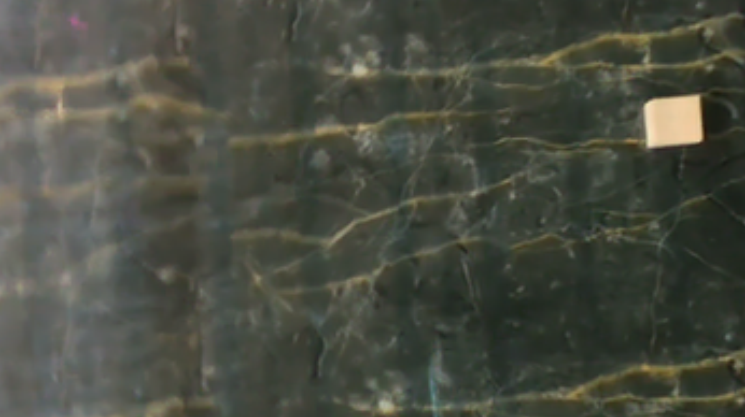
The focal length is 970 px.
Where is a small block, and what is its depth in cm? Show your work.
Position in the image: (672, 112)
Edge pixels: (644, 123), (700, 119)
Size in pixels = sqrt((700 - 644)^2 + (123 - 119)^2) = 56 px
True size ≈ 2.4 cm
Depth = focal length * true size / size in pixels = 970 * 2.4 / 56 = 41.6 cm
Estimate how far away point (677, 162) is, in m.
0.426
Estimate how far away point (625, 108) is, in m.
0.427
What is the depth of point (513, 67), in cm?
42.7
